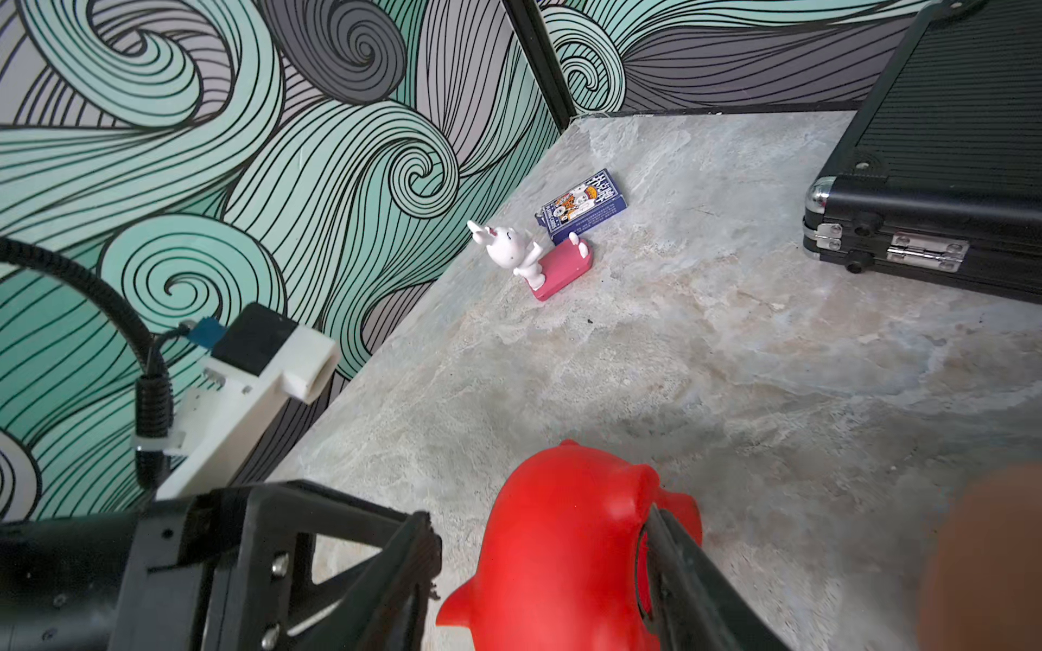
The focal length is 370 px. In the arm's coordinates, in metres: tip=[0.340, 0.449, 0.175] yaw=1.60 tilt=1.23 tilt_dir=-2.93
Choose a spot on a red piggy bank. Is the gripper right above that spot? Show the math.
Red piggy bank: pixel (564, 553)
Where the gripper would land: (613, 575)
Gap right in the picture ≈ -0.018 m
Gap up in the picture ≈ 0.008 m
Picture right, in the arm's axes = (cos(yaw), sin(yaw)) = (cos(1.60), sin(1.60)) = (-0.029, 1.000)
Picture up, in the arm's axes = (-sin(yaw), cos(yaw)) = (-1.000, -0.029)
Move = gap right × picture right + gap up × picture up = -0.018 × (-0.029, 1.000) + 0.008 × (-1.000, -0.029) = (-0.007, -0.018) m
Goal = tip + move = (0.340, 0.449) + (-0.007, -0.018) = (0.333, 0.431) m
Length of the move = √((-0.007)² + (-0.018)²) = 0.019 m
Lined up (within 0.02 m)? 0.019 < 0.02, so yes
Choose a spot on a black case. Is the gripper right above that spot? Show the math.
Black case: pixel (931, 168)
Where the gripper would land: (613, 575)
Gap right in the picture ≈ 0.205 m
Gap up in the picture ≈ 0.178 m
Picture right, in the arm's axes = (cos(yaw), sin(yaw)) = (cos(1.60), sin(1.60)) = (-0.029, 1.000)
Picture up, in the arm's axes = (-sin(yaw), cos(yaw)) = (-1.000, -0.029)
Move = gap right × picture right + gap up × picture up = 0.205 × (-0.029, 1.000) + 0.178 × (-1.000, -0.029) = (-0.184, 0.200) m
Goal = tip + move = (0.340, 0.449) + (-0.184, 0.200) = (0.156, 0.649) m
Length of the move = √((-0.184)² + 0.200²) = 0.272 m
Lined up (within 0.02 m)? 0.272 ≥ 0.02, so no
